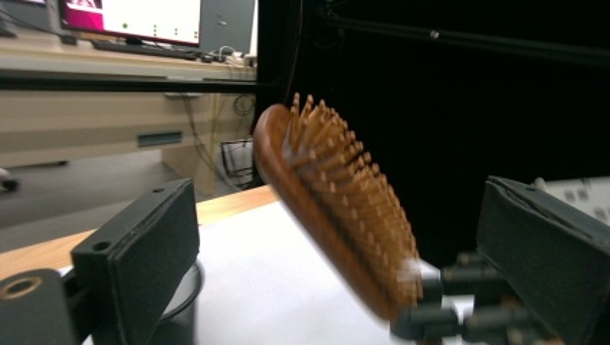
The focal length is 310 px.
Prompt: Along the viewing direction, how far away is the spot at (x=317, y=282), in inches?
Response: ~17.2 inches

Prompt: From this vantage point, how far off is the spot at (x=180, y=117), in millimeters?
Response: ~1502 millimeters

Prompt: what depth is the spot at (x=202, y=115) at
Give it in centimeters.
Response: ~157.7 centimeters

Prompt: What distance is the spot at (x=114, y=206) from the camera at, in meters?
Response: ~1.538 meters

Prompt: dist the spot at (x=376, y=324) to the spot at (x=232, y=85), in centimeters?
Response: ~111.8 centimeters

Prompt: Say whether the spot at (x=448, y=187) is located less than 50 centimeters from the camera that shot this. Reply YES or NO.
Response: NO

